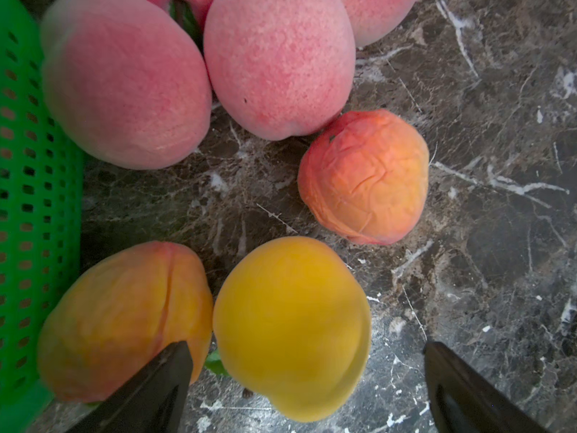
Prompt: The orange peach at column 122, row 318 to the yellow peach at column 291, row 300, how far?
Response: roughly 6.9cm

